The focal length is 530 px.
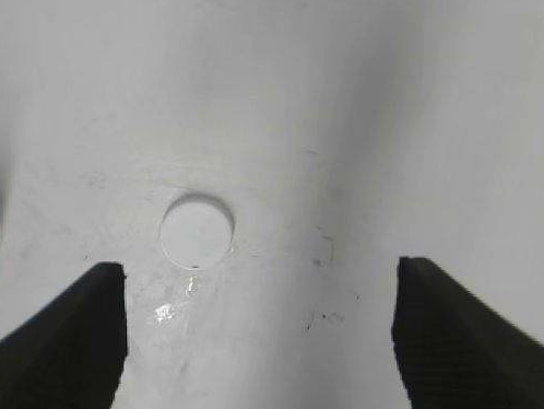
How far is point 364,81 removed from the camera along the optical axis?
0.285m

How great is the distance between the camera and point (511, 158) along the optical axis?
29.9cm

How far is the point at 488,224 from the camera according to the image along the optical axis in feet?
1.008

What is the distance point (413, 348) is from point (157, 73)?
0.693 feet

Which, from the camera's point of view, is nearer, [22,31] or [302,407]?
[22,31]

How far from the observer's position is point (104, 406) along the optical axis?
10.7 cm

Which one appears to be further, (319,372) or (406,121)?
(319,372)

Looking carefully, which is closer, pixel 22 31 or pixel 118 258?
pixel 22 31

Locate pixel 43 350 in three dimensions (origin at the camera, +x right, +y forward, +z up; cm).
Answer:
(-3.5, 8.2, -2.2)

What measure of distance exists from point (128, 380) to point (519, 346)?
27.0 cm

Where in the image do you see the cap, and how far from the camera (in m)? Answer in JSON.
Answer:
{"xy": [198, 233], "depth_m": 0.297}

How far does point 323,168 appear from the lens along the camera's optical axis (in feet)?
0.963

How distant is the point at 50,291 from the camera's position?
0.299 m

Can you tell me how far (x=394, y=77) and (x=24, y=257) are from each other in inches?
8.76

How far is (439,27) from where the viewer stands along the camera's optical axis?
0.922 ft

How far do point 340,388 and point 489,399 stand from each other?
256 mm

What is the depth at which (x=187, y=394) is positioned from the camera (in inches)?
12.48

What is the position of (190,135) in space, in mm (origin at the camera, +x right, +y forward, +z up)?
(-43, 285, 37)
